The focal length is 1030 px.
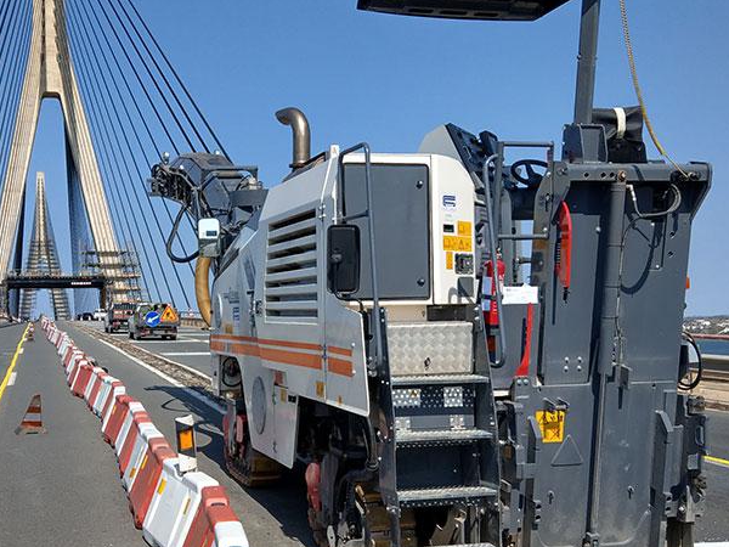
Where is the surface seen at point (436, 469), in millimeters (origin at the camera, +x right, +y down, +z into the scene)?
(449, 1232, 6575)

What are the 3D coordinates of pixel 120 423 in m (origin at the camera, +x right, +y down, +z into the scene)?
(-3.01, 1.86, 12.63)

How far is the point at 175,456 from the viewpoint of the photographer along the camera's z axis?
8.25 metres

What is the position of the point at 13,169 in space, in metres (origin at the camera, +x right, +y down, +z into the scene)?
(-21.06, -6.24, 60.69)

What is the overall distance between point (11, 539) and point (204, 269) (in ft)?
15.0

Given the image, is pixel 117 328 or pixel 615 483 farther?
pixel 117 328

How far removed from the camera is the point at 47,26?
58.1 meters

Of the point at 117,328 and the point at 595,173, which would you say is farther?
the point at 117,328

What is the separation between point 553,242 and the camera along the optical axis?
666 cm

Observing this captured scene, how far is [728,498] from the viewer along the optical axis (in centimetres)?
989

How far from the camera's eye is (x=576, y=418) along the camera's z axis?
6674 mm

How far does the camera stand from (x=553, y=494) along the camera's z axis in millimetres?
6577

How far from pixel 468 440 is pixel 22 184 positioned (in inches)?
2422

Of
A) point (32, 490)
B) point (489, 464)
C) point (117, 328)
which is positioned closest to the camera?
point (489, 464)

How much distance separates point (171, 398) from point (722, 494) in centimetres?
1069

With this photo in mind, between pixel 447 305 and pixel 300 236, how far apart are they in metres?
1.31

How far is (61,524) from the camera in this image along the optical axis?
856 centimetres

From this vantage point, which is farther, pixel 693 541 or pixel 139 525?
pixel 139 525

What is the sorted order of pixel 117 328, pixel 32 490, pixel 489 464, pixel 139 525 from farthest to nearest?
pixel 117 328 → pixel 32 490 → pixel 139 525 → pixel 489 464

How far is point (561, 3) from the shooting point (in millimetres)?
9102

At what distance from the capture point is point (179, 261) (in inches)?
515

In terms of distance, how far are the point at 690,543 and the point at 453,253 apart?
2.41m

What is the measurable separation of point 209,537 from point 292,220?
275cm
